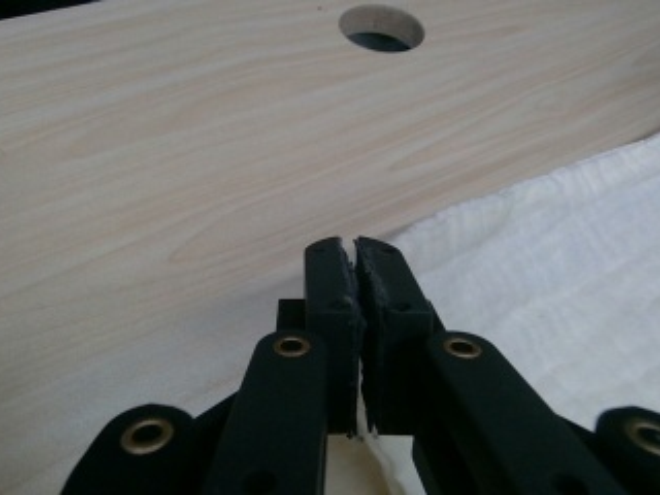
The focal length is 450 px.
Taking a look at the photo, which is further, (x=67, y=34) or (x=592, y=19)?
(x=592, y=19)

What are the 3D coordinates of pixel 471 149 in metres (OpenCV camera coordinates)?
(0.065, -0.046, 0.211)

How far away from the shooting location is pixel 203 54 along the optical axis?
0.229 meters

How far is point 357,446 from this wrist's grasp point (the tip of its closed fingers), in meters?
0.047

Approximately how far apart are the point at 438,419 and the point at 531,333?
107mm

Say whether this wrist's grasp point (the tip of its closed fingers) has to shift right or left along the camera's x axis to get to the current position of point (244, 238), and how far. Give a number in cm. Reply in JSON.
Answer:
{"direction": "left", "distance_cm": 3.7}

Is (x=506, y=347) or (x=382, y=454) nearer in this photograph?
(x=382, y=454)

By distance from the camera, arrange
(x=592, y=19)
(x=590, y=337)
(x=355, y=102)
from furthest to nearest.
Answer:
(x=592, y=19) → (x=355, y=102) → (x=590, y=337)

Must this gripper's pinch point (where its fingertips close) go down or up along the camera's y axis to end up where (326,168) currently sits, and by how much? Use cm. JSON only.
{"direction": "up", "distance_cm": 4.2}

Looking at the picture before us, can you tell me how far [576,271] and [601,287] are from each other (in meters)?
0.010

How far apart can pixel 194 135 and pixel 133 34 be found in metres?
0.085

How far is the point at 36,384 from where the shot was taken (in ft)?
0.439

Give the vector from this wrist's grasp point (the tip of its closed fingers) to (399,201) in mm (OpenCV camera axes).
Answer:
(24, -27, 75)

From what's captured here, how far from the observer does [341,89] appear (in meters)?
0.225

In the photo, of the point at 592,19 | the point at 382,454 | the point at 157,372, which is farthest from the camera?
the point at 592,19

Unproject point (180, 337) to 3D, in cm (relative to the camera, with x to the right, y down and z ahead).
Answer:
(-5.0, 3.0, 14.7)

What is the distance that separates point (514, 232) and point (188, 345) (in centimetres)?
13.2

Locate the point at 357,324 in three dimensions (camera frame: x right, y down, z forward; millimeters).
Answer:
(5, 14, 83)

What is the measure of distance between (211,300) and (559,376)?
12.2 centimetres

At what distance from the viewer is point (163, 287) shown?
156mm

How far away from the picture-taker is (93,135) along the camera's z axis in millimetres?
191

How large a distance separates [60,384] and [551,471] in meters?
0.139

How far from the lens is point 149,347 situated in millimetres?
144

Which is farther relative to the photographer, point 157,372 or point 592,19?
point 592,19

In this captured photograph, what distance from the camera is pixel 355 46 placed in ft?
0.810

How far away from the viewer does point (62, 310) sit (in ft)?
0.483

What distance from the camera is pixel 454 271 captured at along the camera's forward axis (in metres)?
0.172
